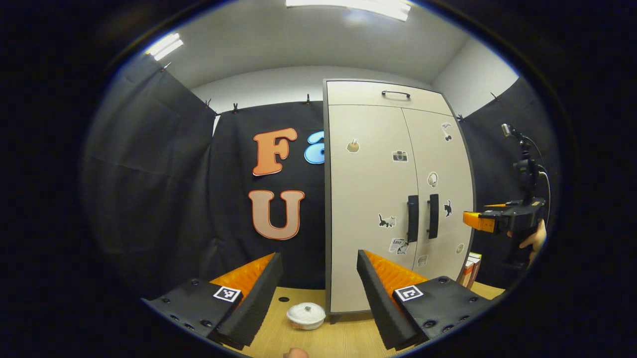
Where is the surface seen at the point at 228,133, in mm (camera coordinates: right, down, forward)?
(-593, -360, 896)

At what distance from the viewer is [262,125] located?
3.070ft

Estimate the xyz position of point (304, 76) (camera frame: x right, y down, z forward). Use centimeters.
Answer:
(-17.3, -150.1, 161.5)

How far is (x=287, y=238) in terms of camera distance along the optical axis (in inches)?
32.05

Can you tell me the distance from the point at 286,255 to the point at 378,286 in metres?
0.859

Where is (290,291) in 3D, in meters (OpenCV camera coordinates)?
(-0.163, 0.755, 0.731)

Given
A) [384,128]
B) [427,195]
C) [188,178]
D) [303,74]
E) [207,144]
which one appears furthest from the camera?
[303,74]

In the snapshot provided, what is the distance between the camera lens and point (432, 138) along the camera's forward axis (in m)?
0.388

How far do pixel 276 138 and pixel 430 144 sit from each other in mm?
810

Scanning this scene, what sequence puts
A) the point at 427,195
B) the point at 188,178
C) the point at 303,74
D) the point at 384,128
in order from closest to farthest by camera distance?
the point at 427,195, the point at 384,128, the point at 188,178, the point at 303,74

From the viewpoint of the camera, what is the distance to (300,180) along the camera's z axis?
0.855 meters

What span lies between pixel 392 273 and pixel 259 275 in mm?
101

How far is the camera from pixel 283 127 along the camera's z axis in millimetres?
928

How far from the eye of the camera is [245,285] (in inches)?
3.02

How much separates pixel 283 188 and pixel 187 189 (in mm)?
534

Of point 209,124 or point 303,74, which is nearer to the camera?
point 209,124

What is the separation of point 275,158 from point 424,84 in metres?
2.694

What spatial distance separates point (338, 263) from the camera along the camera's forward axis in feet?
1.268

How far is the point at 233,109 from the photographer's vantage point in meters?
0.960

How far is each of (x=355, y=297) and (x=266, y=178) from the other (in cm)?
78.0

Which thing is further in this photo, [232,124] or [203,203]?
[232,124]

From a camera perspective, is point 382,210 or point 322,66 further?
point 322,66

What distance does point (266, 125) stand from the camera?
93.4cm
